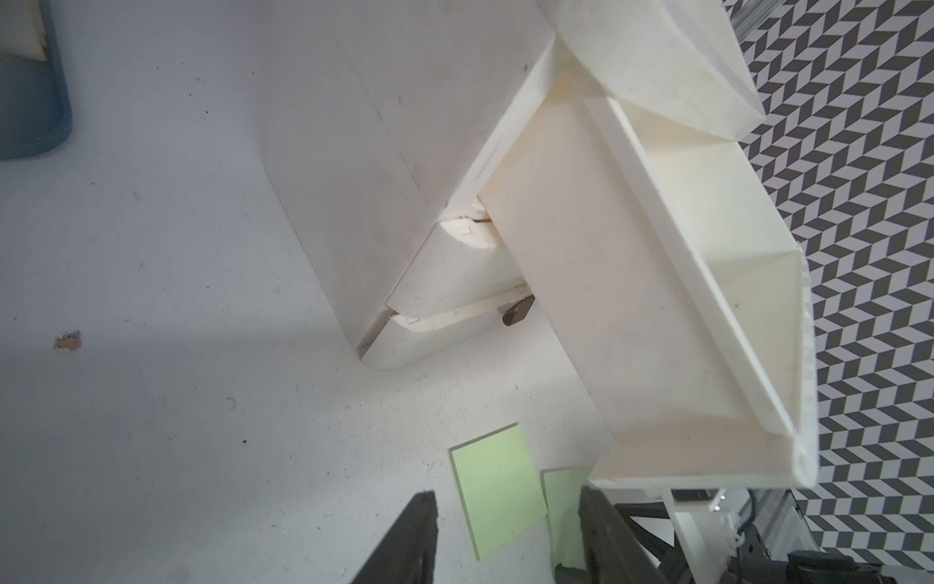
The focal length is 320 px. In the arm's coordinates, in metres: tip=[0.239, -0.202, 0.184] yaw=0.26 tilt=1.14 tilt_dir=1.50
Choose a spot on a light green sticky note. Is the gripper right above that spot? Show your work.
Light green sticky note: at (494, 469)
Where the gripper would land: (344, 517)
Offset right in the picture ≈ 0.119 m
Offset up in the picture ≈ 0.036 m
Picture right, in the arm's axes = (cos(yaw), sin(yaw)) = (cos(0.26), sin(0.26)) = (0.966, 0.257)
Picture up, in the arm's axes = (-sin(yaw), cos(yaw)) = (-0.257, 0.966)
Move = offset right × picture right + offset up × picture up = 0.119 × (0.966, 0.257) + 0.036 × (-0.257, 0.966) = (0.106, 0.065) m
Target = tip + move = (0.239, -0.202) + (0.106, 0.065) = (0.345, -0.137) m
Distance to move = √(0.106² + 0.065²) = 0.124 m
Lined up (within 0.02 m)? 0.124 ≥ 0.02, so no
